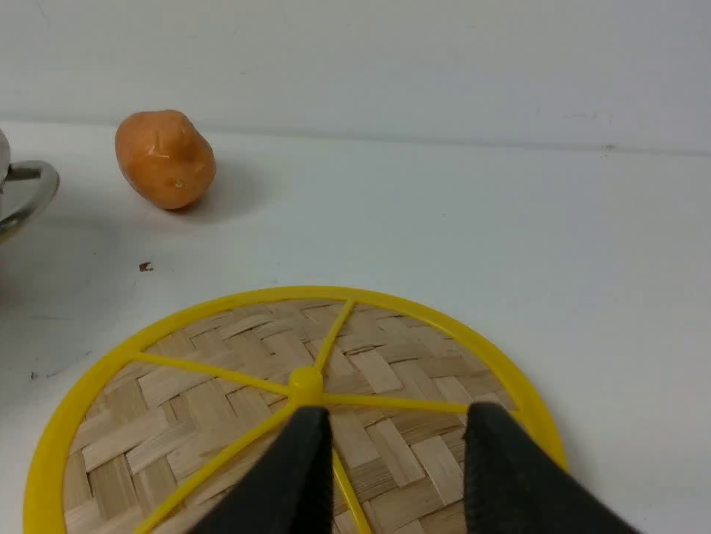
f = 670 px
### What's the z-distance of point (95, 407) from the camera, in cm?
30.4 centimetres.

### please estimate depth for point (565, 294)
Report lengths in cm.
40.4 centimetres.

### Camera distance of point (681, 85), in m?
0.536 metres.

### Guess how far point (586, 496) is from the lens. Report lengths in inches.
3.3 inches.

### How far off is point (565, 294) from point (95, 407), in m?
0.267 metres.

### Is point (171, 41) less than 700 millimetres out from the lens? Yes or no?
Yes.

